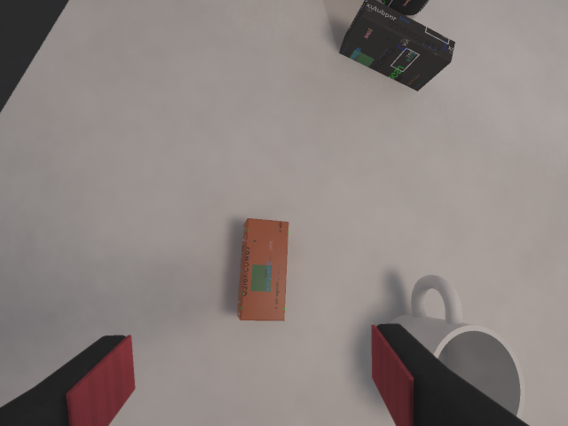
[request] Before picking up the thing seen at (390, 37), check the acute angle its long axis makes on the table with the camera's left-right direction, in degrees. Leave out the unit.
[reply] 18
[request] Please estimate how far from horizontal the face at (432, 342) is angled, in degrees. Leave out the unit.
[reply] 89
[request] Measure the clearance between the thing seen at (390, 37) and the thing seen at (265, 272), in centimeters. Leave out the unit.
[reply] 17.6
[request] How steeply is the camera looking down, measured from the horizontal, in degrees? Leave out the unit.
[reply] 73
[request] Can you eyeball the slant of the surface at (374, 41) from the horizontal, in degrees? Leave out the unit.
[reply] 90
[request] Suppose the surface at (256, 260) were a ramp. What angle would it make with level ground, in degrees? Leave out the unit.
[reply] 0
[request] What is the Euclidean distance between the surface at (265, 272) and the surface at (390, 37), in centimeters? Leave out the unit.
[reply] 21.7
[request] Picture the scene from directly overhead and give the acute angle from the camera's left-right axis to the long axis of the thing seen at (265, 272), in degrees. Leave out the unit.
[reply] 87
